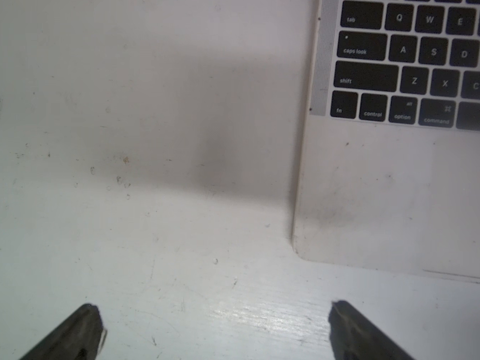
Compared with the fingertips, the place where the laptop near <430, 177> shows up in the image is higher.
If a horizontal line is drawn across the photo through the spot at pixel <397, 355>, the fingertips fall above it.
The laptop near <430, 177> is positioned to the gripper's right.
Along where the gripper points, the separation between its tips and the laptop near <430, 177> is 8 centimeters.
